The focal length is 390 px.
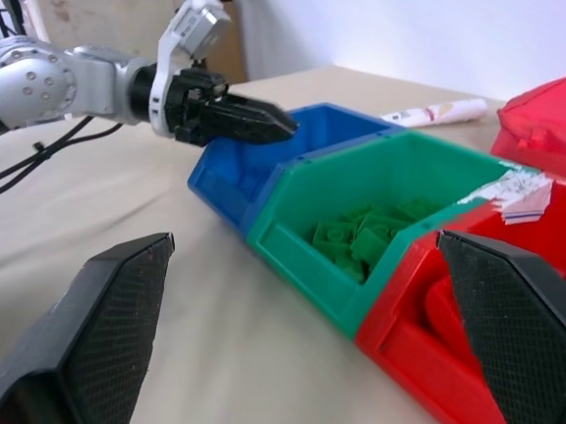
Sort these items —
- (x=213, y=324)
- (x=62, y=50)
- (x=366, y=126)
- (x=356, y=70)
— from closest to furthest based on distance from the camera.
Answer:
(x=213, y=324) < (x=62, y=50) < (x=366, y=126) < (x=356, y=70)

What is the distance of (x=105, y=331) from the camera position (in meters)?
0.065

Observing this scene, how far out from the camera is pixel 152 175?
0.467 metres

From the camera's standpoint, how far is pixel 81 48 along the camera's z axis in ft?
1.082

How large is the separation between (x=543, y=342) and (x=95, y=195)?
441mm

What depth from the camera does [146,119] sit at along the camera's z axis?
0.343 metres

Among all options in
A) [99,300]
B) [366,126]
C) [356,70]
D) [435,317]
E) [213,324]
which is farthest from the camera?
[356,70]

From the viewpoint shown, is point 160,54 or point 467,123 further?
point 467,123

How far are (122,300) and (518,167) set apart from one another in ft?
0.944

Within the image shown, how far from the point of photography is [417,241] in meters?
0.205

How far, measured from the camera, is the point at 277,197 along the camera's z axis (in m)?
0.286

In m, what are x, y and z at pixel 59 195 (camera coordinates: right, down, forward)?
(-0.245, -0.018, 0.428)

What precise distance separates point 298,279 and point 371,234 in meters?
0.059

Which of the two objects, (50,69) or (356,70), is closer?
(50,69)

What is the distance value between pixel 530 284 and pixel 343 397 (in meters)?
0.165

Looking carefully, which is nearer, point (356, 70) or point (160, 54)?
point (160, 54)

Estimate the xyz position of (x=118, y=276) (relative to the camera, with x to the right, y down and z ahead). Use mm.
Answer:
(-30, 12, 72)

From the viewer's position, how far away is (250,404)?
209mm

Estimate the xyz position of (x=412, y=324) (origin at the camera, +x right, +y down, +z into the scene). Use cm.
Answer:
(6.6, 5.8, 19.8)

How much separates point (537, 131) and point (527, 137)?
0.038 feet

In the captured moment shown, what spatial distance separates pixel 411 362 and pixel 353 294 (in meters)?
0.047

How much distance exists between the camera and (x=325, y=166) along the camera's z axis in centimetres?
29.9

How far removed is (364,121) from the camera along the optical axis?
37.9 cm
